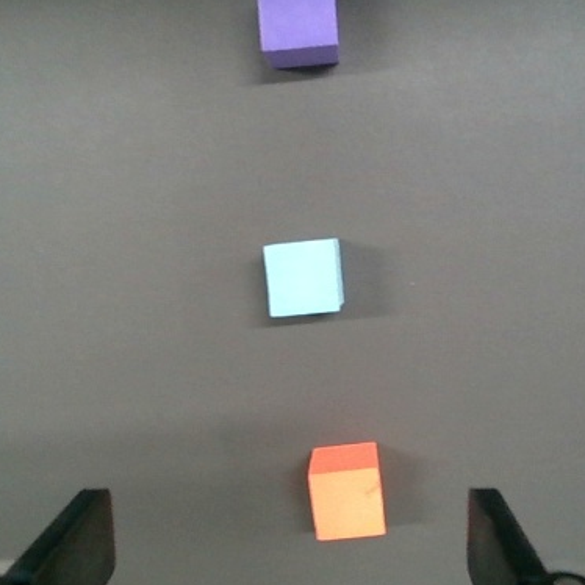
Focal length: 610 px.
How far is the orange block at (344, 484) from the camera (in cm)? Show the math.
True span ≈ 7.9 cm
Opposite edges: (341, 446), (350, 536)
Apparent span = √((350 - 341)² + (536 - 446)²) = 90 px
Distance = focal length × true span / apparent span = 610 × 7.9 / 90 = 53.5 cm
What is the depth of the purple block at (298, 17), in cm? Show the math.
True span ≈ 6.1 cm
Opposite edges: (258, 21), (335, 14)
Apparent span = √((335 - 258)² + (21 - 14)²) = 77 px
Distance = focal length × true span / apparent span = 610 × 6.1 / 77 = 48.3 cm
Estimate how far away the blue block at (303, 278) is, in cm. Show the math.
True span ≈ 6.1 cm
Opposite edges: (267, 281), (342, 275)
Apparent span = √((342 - 267)² + (281 - 275)²) = 75 px
Distance = focal length × true span / apparent span = 610 × 6.1 / 75 = 49.6 cm
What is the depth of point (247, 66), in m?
0.54
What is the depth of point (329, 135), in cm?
54.6
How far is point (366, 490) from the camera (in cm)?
52.7
